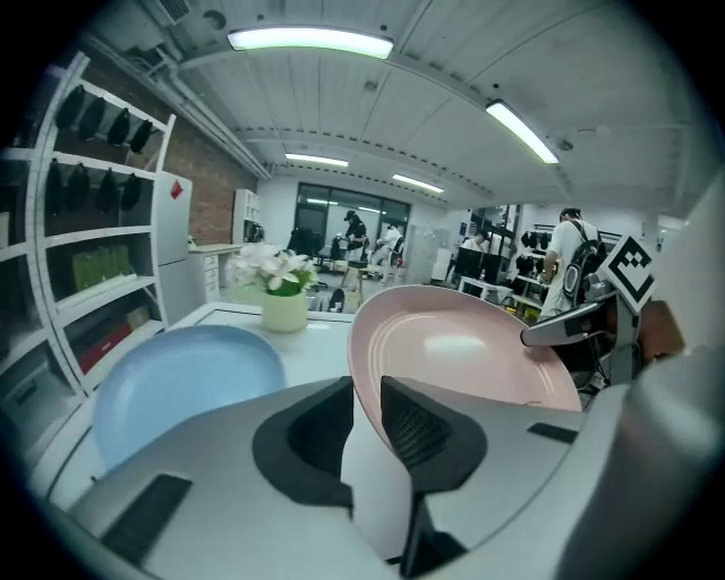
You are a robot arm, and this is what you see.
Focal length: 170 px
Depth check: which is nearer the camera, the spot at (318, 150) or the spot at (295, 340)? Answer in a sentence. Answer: Between the spot at (295, 340) and the spot at (318, 150), the nearer to the camera turns out to be the spot at (295, 340).
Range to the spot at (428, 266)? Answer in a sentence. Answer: The z-distance from the camera to the spot at (428, 266) is 5.31 m.
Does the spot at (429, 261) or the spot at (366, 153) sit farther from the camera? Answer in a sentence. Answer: In terms of distance to the camera, between the spot at (429, 261) and the spot at (366, 153) the larger belongs to the spot at (429, 261).
